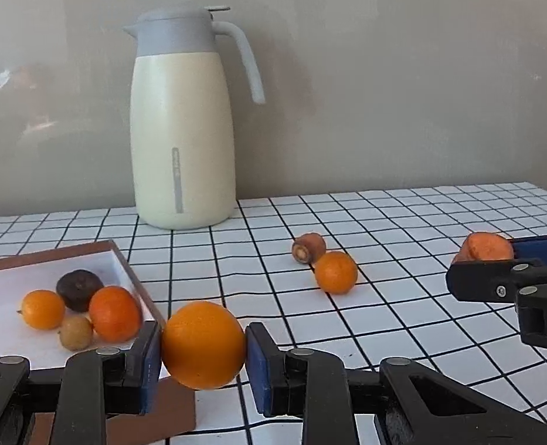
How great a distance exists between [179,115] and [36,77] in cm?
27.1

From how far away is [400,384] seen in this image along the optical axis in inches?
3.49

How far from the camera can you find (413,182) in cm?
73.7

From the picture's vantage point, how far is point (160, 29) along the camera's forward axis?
46.8cm

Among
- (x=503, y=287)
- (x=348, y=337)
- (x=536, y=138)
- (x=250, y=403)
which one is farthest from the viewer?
(x=536, y=138)

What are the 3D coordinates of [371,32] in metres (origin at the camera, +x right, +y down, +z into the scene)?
(0.164, -0.299, 0.643)

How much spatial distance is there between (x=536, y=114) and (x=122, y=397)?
905 millimetres

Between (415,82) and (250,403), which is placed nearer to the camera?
(250,403)

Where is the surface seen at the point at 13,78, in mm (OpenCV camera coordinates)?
(-388, -223, 557)

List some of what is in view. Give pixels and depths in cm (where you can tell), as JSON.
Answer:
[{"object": "dark fruit", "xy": [80, 290]}, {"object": "cream thermos jug", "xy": [183, 127], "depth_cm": 49.7}]

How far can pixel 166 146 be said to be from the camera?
1.636ft

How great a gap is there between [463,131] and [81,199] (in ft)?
2.170

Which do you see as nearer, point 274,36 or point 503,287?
point 503,287

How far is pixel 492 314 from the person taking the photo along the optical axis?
0.355 m

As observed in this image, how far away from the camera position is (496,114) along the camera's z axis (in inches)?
28.76

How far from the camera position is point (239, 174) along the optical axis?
67.5 centimetres

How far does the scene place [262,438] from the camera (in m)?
0.234

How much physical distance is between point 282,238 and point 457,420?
1.475ft
